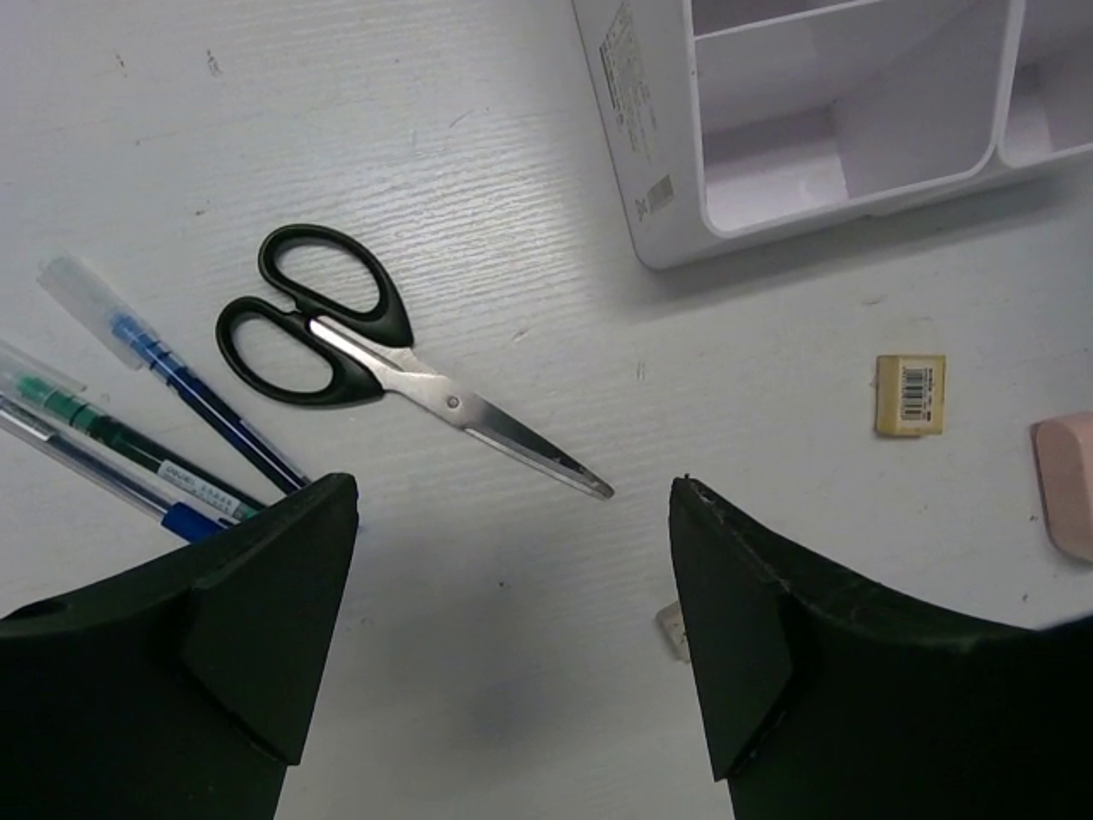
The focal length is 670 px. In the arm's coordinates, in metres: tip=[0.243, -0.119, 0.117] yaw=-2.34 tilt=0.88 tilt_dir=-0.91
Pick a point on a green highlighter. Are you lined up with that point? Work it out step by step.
Green highlighter: at (46, 392)
Where the gripper would land if lowered straight down: (477, 455)
Offset right in the image ≈ -0.152 m
Offset up in the image ≈ 0.024 m
Image right, in the arm's axes = (cos(yaw), sin(yaw)) = (cos(-2.34), sin(-2.34)) = (-0.696, -0.718)
Image up, in the arm's axes = (-sin(yaw), cos(yaw)) = (0.718, -0.696)
Move = offset right * image right + offset up * image up = -0.152 * (-0.696, -0.718) + 0.024 * (0.718, -0.696) = (0.123, 0.092) m
Goal = tip + move = (0.243, -0.119) + (0.123, 0.092) = (0.366, -0.027) m
Length of the move = sqrt(0.123^2 + 0.092^2) = 0.154 m
Lined up (within 0.02 m)? 0.154 >= 0.02, so no
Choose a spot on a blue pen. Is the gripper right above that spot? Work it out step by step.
Blue pen: at (65, 277)
Where the gripper would land if lowered straight down: (477, 455)
Offset right in the image ≈ -0.146 m
Offset up in the image ≈ 0.065 m
Image right, in the arm's axes = (cos(yaw), sin(yaw)) = (cos(-2.34), sin(-2.34)) = (-0.696, -0.718)
Image up, in the arm's axes = (-sin(yaw), cos(yaw)) = (0.718, -0.696)
Move = offset right * image right + offset up * image up = -0.146 * (-0.696, -0.718) + 0.065 * (0.718, -0.696) = (0.148, 0.060) m
Goal = tip + move = (0.243, -0.119) + (0.148, 0.060) = (0.391, -0.059) m
Length of the move = sqrt(0.148^2 + 0.060^2) = 0.160 m
Lined up (within 0.02 m)? 0.160 >= 0.02, so no
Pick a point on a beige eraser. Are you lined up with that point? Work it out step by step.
Beige eraser: at (1064, 439)
Where the gripper would land if lowered straight down: (477, 455)
Offset right in the image ≈ 0.238 m
Offset up in the image ≈ 0.004 m
Image right, in the arm's axes = (cos(yaw), sin(yaw)) = (cos(-2.34), sin(-2.34)) = (-0.696, -0.718)
Image up, in the arm's axes = (-sin(yaw), cos(yaw)) = (0.718, -0.696)
Move = offset right * image right + offset up * image up = 0.238 * (-0.696, -0.718) + 0.004 * (0.718, -0.696) = (-0.163, -0.174) m
Goal = tip + move = (0.243, -0.119) + (-0.163, -0.174) = (0.080, -0.293) m
Length of the move = sqrt((-0.163)^2 + (-0.174)^2) = 0.238 m
Lined up (within 0.02 m)? 0.238 >= 0.02, so no
